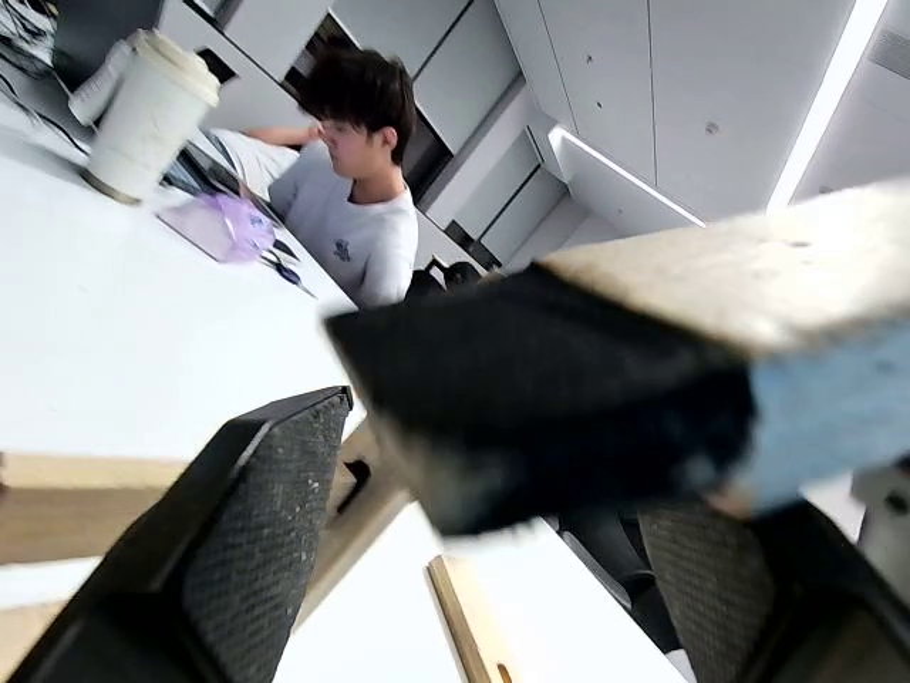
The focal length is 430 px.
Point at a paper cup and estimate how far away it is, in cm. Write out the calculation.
Pixel: (144, 114)
Endpoints: (125, 203), (183, 48)
Size in the image = √((183 − 125)² + (203 − 48)²) = 165 px
Actual size ≈ 18.5 cm
Distance = focal length × actual size ÷ size in the image = 430 × 18.5 ÷ 165 = 48.2 cm
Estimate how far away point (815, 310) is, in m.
0.067
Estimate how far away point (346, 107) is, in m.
0.887
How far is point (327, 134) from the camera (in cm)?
91.4
